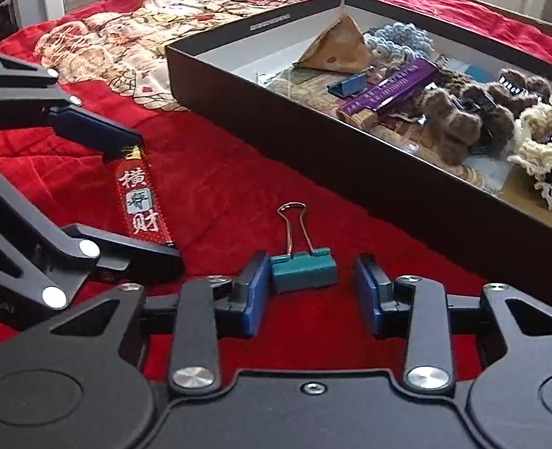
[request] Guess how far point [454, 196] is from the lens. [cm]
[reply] 15.6cm
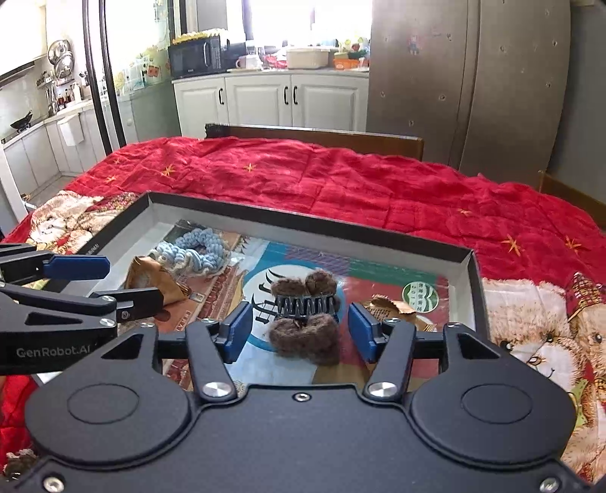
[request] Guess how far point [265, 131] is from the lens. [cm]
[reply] 56.3cm
